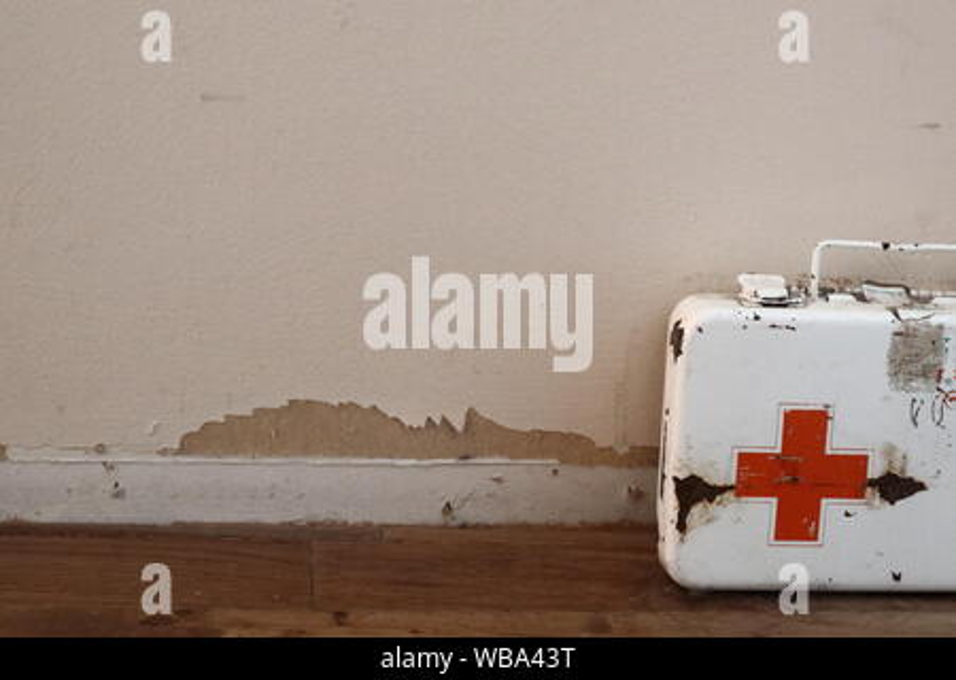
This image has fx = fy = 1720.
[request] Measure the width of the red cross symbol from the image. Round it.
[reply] A gripper closing on the red cross symbol needs an opening of about 9 centimetres.
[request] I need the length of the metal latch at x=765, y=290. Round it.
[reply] The maximum extent of the metal latch at x=765, y=290 is roughly 4 centimetres.
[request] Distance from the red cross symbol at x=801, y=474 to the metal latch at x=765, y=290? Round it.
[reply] The straight-line distance between the metal latch at x=765, y=290 and the red cross symbol at x=801, y=474 is 13 centimetres.
